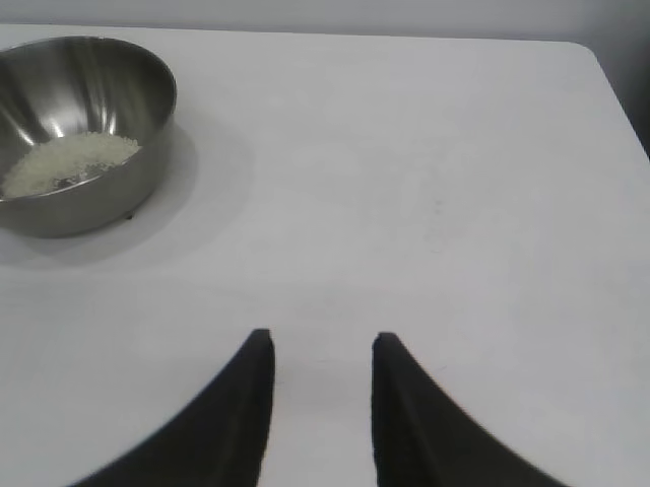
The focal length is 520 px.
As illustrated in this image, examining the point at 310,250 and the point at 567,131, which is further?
the point at 567,131

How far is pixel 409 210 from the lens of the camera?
0.446 meters

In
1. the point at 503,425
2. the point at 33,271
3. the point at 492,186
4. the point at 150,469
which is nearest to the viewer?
the point at 150,469

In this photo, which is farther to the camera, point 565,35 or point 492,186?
point 565,35

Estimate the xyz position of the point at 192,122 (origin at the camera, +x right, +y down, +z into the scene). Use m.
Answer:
(-0.137, -0.111, 0.528)

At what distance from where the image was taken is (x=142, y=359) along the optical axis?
35.8 centimetres

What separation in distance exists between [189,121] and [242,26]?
0.228 meters

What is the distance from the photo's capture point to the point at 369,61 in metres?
0.600

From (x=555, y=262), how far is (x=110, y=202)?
13.54 inches

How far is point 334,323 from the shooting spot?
1.231ft

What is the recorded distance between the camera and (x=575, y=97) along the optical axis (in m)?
0.549

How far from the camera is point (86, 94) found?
0.490 meters

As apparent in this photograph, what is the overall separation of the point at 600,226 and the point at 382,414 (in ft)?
1.292

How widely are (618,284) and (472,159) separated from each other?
0.538 ft

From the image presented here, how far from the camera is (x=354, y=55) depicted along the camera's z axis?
60.8 centimetres

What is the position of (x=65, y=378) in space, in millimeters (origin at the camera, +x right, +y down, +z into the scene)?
(-174, 98, 349)

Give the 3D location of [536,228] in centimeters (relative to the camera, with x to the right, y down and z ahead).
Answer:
(17.2, -0.3, 43.2)

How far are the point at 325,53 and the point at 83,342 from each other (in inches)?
16.26

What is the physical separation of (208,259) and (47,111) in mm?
223

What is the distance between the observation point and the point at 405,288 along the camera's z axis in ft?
1.294

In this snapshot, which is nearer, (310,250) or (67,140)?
(310,250)

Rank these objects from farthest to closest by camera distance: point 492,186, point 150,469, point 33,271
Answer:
point 492,186, point 33,271, point 150,469

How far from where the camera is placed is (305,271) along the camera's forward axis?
1.331ft
